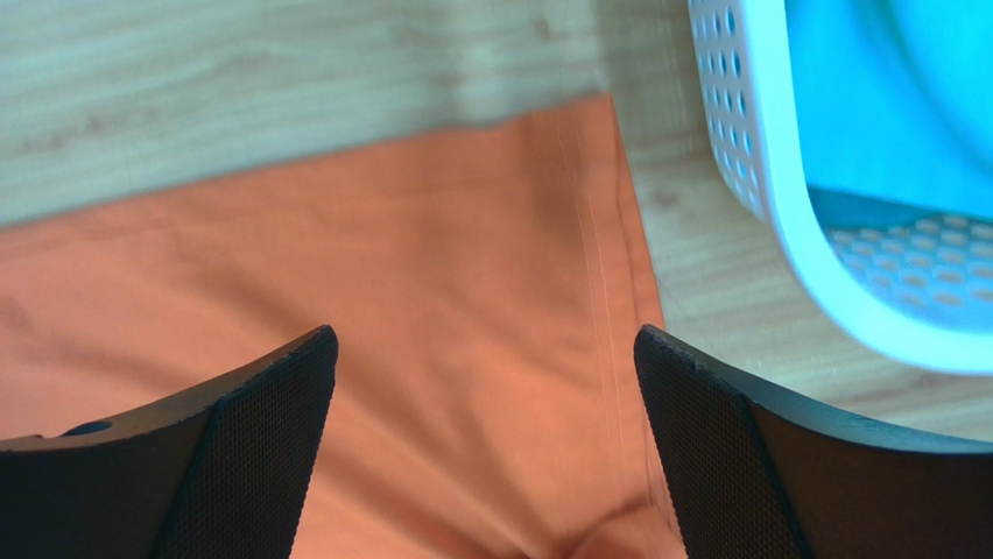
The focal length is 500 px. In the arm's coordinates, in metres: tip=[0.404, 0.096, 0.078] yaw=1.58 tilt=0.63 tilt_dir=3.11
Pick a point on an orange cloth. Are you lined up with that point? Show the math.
Orange cloth: pixel (446, 241)
Spot straight below the gripper: (485, 278)
Error right in the picture ≈ -0.016 m
Error up in the picture ≈ 0.017 m
Picture right, in the arm's axes = (cos(yaw), sin(yaw)) = (cos(1.58), sin(1.58)) = (-0.009, 1.000)
Picture up, in the arm's axes = (-sin(yaw), cos(yaw)) = (-1.000, -0.009)
Move = error right · picture right + error up · picture up = -0.016 · (-0.009, 1.000) + 0.017 · (-1.000, -0.009) = (-0.017, -0.016) m
Target = tip + move = (0.404, 0.096) + (-0.017, -0.016) = (0.387, 0.080) m
Distance to move = √((-0.017)² + (-0.016)²) = 0.023 m
Lined up (within 0.02 m)? 0.023 ≥ 0.02, so no
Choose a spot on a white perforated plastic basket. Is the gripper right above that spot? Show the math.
White perforated plastic basket: pixel (898, 280)
Spot straight below the gripper: (485, 278)
Error right in the picture ≈ 0.130 m
Error up in the picture ≈ 0.013 m
Picture right, in the arm's axes = (cos(yaw), sin(yaw)) = (cos(1.58), sin(1.58)) = (-0.009, 1.000)
Picture up, in the arm's axes = (-sin(yaw), cos(yaw)) = (-1.000, -0.009)
Move = error right · picture right + error up · picture up = 0.130 · (-0.009, 1.000) + 0.013 · (-1.000, -0.009) = (-0.014, 0.130) m
Target = tip + move = (0.404, 0.096) + (-0.014, 0.130) = (0.390, 0.226) m
Distance to move = √((-0.014)² + 0.130²) = 0.131 m
Lined up (within 0.02 m)? 0.131 ≥ 0.02, so no
